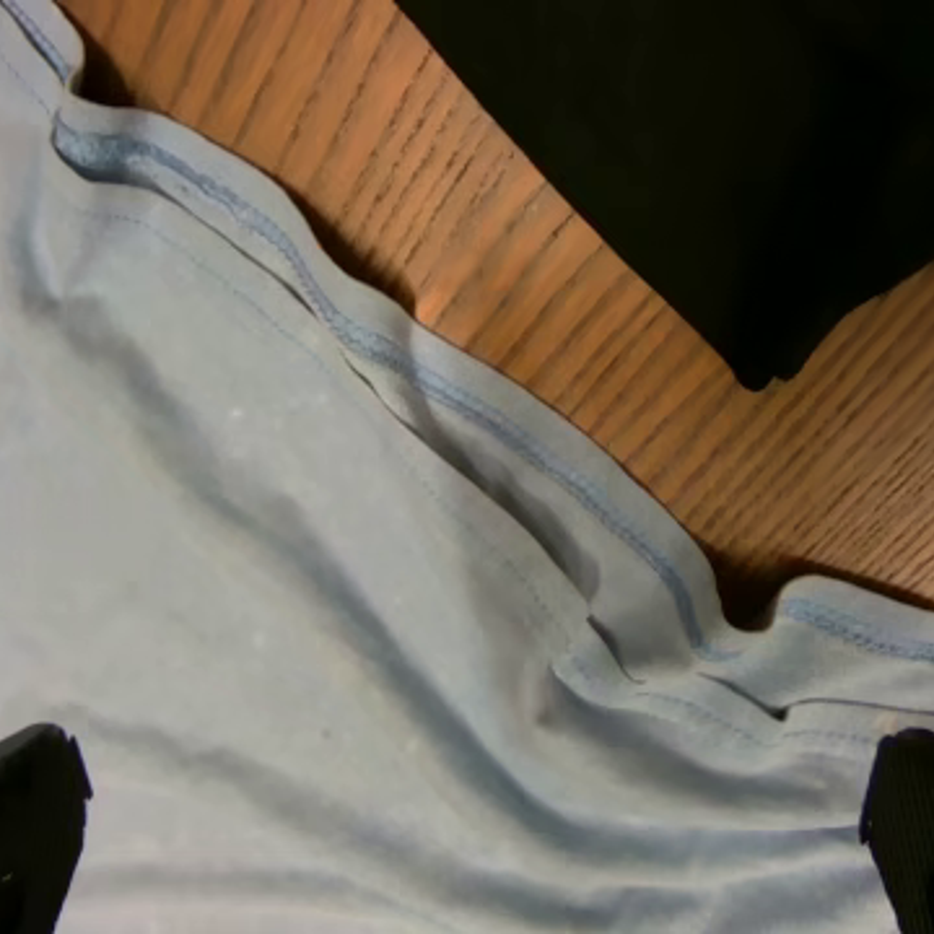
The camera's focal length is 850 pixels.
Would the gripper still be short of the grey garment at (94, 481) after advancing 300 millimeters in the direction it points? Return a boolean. false
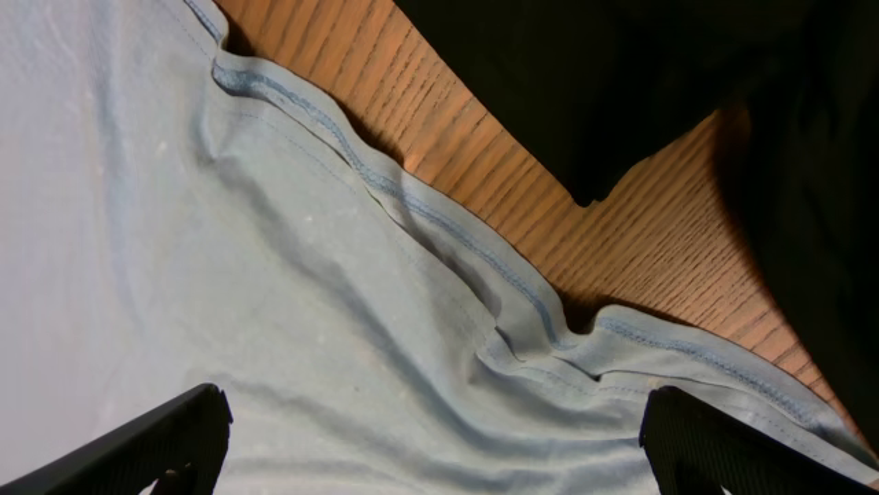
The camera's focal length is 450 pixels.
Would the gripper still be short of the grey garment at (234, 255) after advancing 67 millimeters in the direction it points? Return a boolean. true
